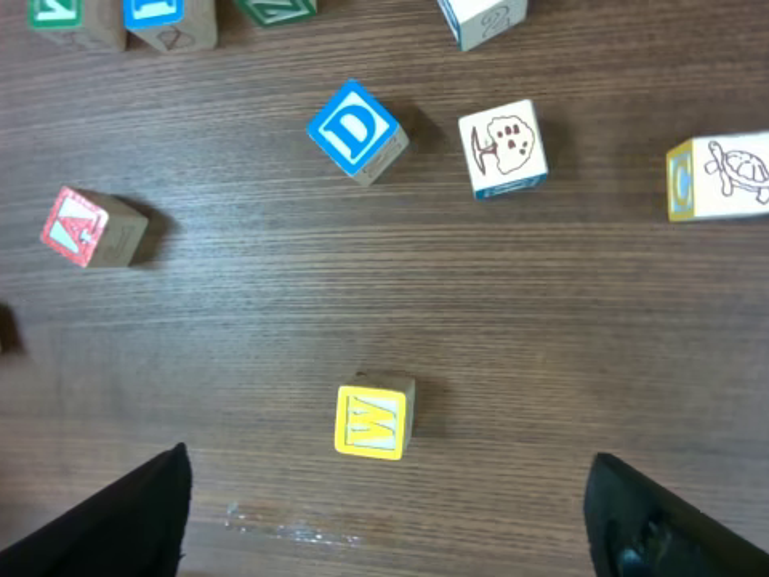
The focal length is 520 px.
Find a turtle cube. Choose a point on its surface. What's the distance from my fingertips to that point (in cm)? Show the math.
Where the fingertips would meet: pixel (386, 477), depth ≈ 9.5 cm
Turtle cube: pixel (724, 169), depth ≈ 19.2 cm
Ahead = object depth - fingertip depth = 19.2 - 9.5 = 9.7 cm
Right of the fingertips ≈ 12.6 cm
Down from the fingertips ≈ -7.9 cm
Straight-line distance = √(ahead² + right² + down²) = √(9.7² + 12.6² + (-7.9)²) = 17.8 cm
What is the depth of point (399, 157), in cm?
24.5
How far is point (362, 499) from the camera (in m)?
0.256
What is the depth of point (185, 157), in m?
0.266
